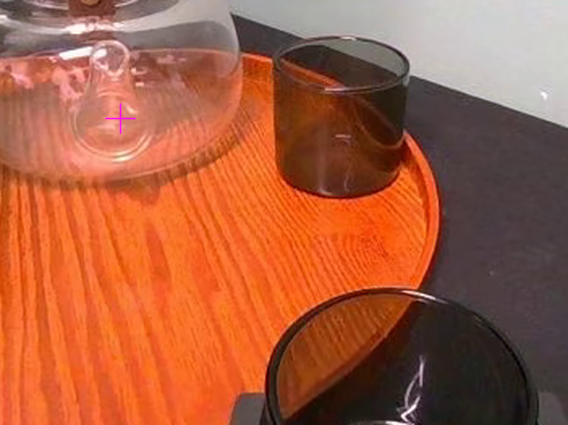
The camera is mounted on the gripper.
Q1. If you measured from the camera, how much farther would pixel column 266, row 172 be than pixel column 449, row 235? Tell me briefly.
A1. Around 0.045 m, I think.

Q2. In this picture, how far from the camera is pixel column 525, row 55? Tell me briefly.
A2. About 0.395 m.

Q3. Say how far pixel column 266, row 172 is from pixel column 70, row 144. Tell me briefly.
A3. Looks like 0.093 m.

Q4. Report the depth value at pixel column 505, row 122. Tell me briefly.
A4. Somewhere near 0.388 m.

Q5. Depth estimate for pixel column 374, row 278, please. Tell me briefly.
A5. Around 0.262 m.

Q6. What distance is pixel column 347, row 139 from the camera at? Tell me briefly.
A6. Close to 0.299 m.

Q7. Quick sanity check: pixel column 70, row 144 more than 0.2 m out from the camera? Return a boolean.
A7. True

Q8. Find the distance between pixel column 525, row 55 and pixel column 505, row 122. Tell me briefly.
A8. Straight line: 0.048 m.

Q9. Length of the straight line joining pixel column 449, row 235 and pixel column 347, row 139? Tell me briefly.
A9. Close to 0.066 m.

